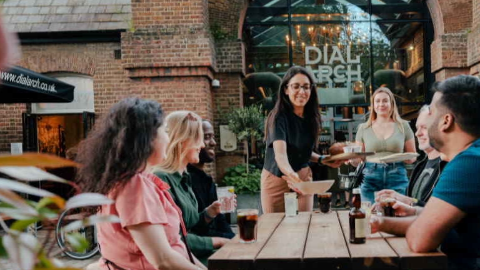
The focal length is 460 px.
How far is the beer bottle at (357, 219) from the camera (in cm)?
222.7
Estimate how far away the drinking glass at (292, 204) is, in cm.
322.3
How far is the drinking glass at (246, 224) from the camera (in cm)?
234.0
